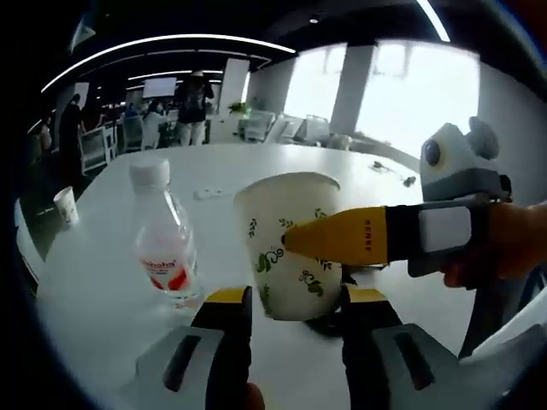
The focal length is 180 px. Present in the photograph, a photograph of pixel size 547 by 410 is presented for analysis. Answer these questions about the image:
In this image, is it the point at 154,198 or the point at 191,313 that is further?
the point at 191,313

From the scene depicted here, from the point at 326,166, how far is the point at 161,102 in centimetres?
288.7

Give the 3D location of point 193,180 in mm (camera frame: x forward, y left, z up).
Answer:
(469, 284, 87)

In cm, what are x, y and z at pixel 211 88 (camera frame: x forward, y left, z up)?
(194.0, 111.7, 171.6)

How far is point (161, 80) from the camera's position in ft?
5.925

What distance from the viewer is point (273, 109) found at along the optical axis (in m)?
4.286

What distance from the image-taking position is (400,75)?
161.6 cm

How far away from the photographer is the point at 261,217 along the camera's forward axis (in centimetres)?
9.9

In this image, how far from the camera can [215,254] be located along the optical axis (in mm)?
267

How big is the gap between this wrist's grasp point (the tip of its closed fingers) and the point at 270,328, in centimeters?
11.0

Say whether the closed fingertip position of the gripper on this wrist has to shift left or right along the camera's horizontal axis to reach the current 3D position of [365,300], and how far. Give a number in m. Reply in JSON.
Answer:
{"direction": "right", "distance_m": 0.042}

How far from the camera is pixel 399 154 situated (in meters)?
1.964

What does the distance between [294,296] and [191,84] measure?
2667mm

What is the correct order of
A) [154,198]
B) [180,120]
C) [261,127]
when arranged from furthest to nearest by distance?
[261,127]
[180,120]
[154,198]

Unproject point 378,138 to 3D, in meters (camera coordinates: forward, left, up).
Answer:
(2.219, -1.240, 1.017)

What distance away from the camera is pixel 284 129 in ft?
5.911

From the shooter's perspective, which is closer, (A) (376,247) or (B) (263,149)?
(A) (376,247)

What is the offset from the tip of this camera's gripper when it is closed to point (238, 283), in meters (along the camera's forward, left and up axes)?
(0.106, 0.070, -0.051)

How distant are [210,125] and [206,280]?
9.781 ft

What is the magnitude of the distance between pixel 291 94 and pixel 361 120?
84.83 inches

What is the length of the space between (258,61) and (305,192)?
20.060 ft

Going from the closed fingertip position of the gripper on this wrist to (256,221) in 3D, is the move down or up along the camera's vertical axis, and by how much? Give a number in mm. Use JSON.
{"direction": "up", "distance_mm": 44}

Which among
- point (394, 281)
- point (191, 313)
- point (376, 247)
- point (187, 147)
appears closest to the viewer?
point (376, 247)

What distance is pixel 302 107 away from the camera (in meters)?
3.443

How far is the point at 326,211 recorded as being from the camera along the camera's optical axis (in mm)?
99

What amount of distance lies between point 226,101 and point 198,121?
3239 millimetres

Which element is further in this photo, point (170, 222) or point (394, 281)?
point (394, 281)
